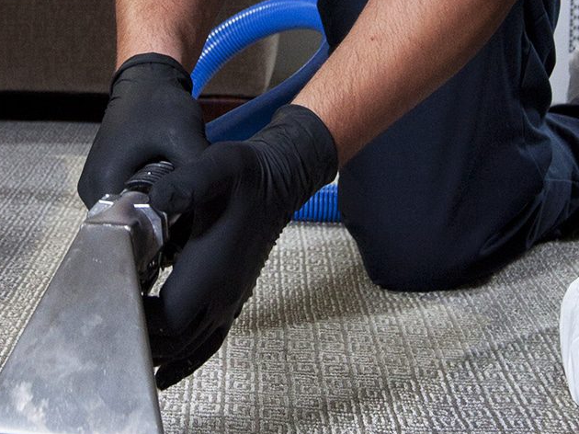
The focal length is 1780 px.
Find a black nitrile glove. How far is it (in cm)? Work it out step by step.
Position in the image: (229, 232)
Opposite edges: (157, 385), (298, 105)
Apparent size = √((298 - 157)² + (385 - 105)²) = 313 px
Real size ≈ 19.2 cm
Distance = focal length · real size / apparent size = 1780 · 19.2 / 313 = 109.2 cm
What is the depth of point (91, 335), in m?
1.005
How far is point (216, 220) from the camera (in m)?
1.087
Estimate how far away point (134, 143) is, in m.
1.141
